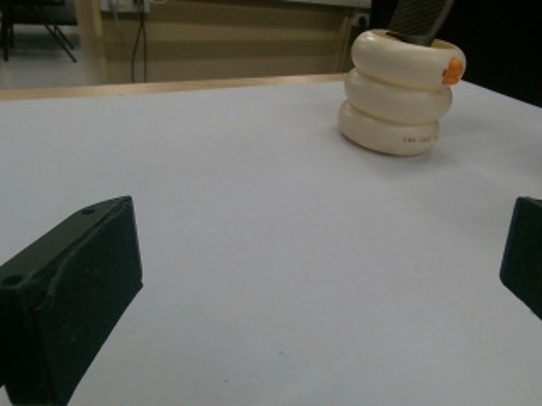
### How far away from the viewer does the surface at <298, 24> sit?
168.0 cm.

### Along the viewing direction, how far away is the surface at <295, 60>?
176.5 cm.

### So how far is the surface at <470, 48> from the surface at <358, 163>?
67.3 cm.

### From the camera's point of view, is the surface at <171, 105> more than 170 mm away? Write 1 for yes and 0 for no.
1

